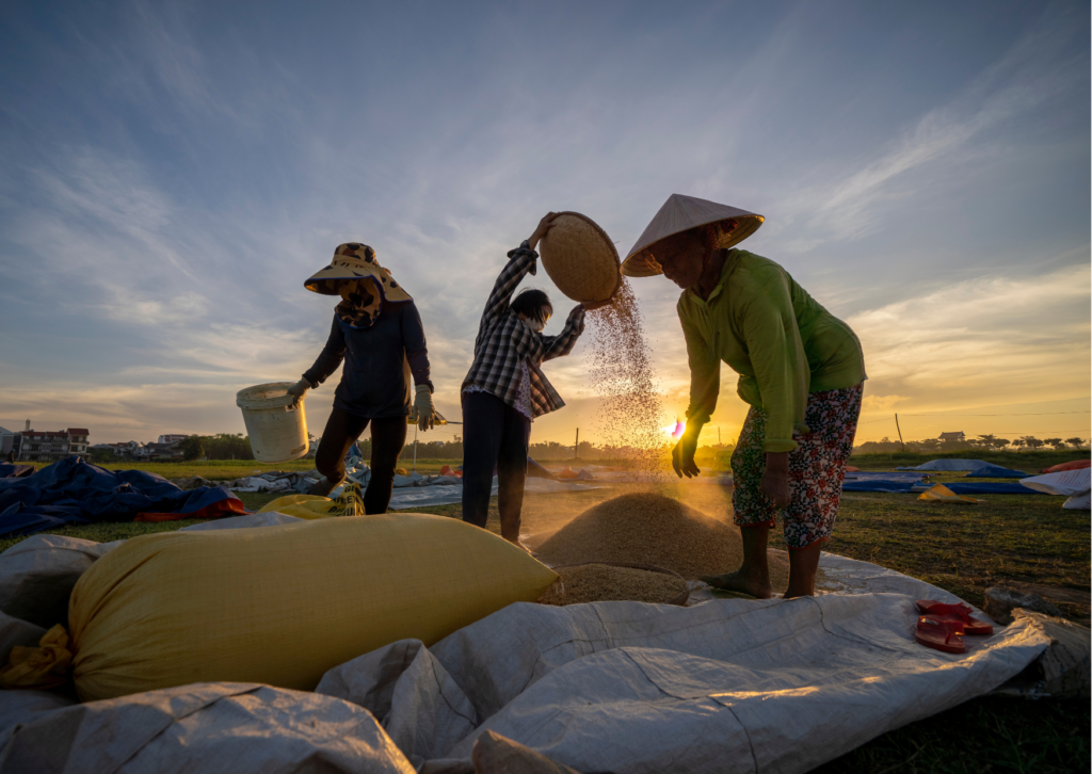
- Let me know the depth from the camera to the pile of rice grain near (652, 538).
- It's 235.6 centimetres away.
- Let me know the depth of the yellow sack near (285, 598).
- It's 101.3 centimetres away.
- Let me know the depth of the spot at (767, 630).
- It's 113.0 centimetres away.
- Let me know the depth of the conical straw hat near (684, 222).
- It's 154.4 centimetres away.
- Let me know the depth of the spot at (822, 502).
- It's 155.9 centimetres away.
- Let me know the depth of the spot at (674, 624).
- It's 113.5 centimetres away.
